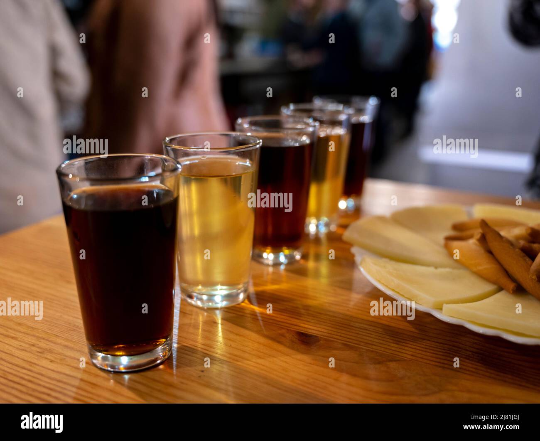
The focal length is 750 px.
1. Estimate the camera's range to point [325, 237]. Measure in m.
0.550 metres
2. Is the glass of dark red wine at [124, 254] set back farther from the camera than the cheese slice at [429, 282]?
no
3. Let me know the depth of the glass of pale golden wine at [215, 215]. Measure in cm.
42.2 centimetres
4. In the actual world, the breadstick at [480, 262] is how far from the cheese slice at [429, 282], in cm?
3.4 centimetres
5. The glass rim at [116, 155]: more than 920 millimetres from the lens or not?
no
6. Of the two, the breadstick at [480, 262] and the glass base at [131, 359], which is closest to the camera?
the glass base
